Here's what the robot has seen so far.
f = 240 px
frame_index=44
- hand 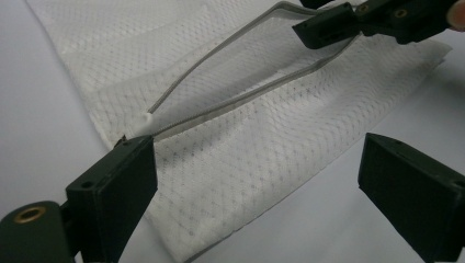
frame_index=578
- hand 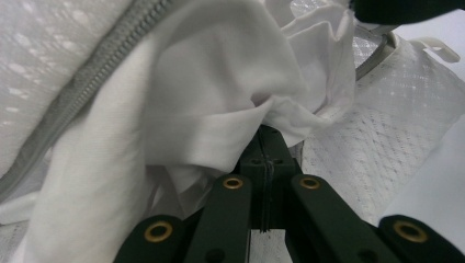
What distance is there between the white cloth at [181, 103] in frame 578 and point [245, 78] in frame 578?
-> 2.6 cm
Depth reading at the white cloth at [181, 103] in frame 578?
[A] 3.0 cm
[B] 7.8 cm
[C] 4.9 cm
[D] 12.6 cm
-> [B] 7.8 cm
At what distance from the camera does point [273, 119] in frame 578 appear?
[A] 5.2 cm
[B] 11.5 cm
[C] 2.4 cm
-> [B] 11.5 cm
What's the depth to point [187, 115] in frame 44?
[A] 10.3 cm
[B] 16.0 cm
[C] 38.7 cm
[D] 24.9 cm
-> [B] 16.0 cm
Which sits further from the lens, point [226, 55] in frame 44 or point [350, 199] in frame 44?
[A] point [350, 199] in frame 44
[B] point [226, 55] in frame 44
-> [B] point [226, 55] in frame 44
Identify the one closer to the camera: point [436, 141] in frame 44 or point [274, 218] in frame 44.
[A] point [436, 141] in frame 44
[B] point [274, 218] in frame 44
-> [B] point [274, 218] in frame 44
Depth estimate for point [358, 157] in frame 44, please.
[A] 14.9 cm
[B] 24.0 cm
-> [A] 14.9 cm
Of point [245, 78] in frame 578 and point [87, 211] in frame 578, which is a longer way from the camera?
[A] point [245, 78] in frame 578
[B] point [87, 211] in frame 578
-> [A] point [245, 78] in frame 578
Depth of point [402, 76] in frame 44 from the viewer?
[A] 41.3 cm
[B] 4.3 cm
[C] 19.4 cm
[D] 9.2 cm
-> [C] 19.4 cm
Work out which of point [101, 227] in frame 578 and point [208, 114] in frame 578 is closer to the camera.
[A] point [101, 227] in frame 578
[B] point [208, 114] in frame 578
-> [A] point [101, 227] in frame 578
